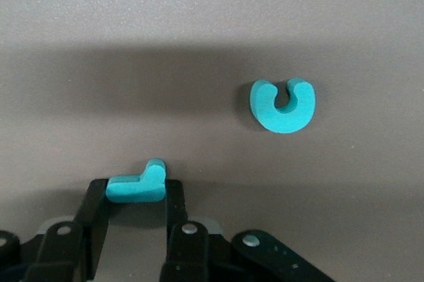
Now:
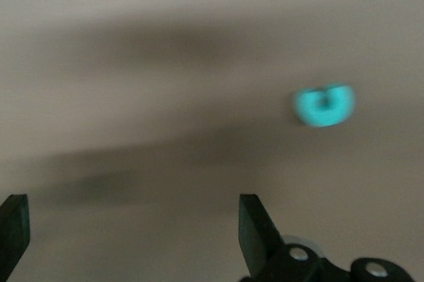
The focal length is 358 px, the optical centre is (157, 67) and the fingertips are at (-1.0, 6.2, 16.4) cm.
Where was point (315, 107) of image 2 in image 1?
[272, 105]
